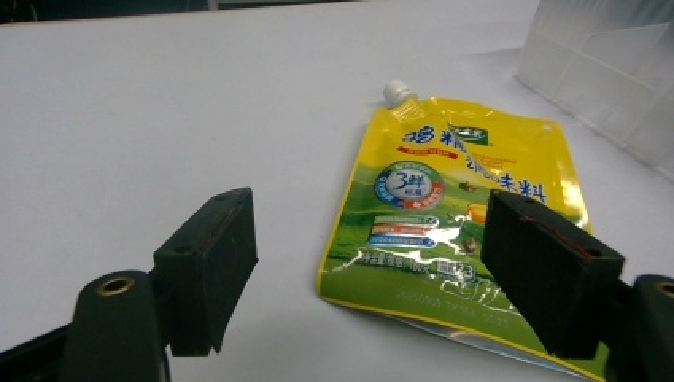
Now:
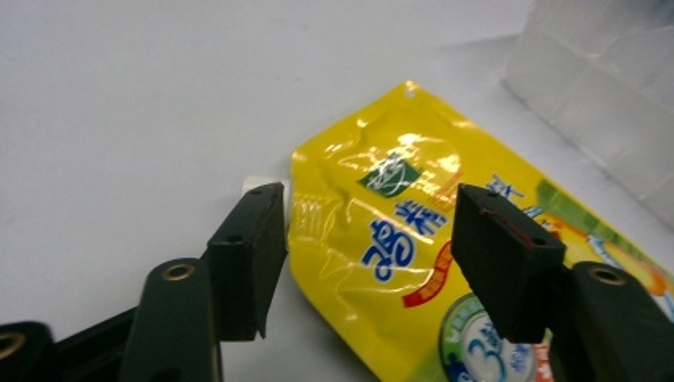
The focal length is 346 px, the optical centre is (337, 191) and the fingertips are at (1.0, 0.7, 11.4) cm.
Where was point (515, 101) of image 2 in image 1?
[525, 88]
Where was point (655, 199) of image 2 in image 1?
[634, 146]
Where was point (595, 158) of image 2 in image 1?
[587, 122]
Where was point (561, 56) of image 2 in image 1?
[554, 50]
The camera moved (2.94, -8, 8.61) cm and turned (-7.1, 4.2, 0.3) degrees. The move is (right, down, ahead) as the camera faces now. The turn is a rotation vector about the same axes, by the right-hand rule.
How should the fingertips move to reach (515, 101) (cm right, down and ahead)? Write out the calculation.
Same point in image 1: (525, 88)
Lens distortion: small
With the camera's turn undone = (525, 88) rotated by (7.1, -4.2, -0.3) degrees = (500, 43)
Shift in y = 43 - 101 = -58 px
Pixels from centre = 43 - 191 = -148 px
Depth = (focal length × move down - pixels from centre × move ahead) / shift = (346 × (-8) - (-148) × 8.61) / (-58) = (-2768 - (-1274.28)) / (-58) = -1493.72 / (-58) = 25.8 cm
Right of the camera ≈ 13.4 cm
Down from the camera ≈ -6.8 cm
From the fingertips = (right, down, depth) - fingertips = (13.4, -6.8, 25.8) - (1.0, 0.7, 11.4) = (12.4, -7.5, 14.4) cm
Between the fingers? no
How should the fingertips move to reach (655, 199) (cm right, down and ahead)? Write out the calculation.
Same point in image 1: (634, 146)
Lens distortion: small
With the camera's turn undone = (634, 146) rotated by (7.1, -4.2, -0.3) degrees = (598, 104)
Shift in y = 104 - 199 = -95 px
Pixels from centre = 104 - 191 = -87 px
Depth = (focal length × move down - pixels from centre × move ahead) / shift = (346 × (-8) - (-87) × 8.61) / (-95) = (-2768 - (-749.07)) / (-95) = -2018.93 / (-95) = 21.3 cm
Right of the camera ≈ 19.8 cm
Down from the camera ≈ 0.5 cm
From the fingertips = (right, down, depth) - fingertips = (19.8, 0.5, 21.3) - (1.0, 0.7, 11.4) = (18.8, -0.2, 9.9) cm
Between the fingers? no
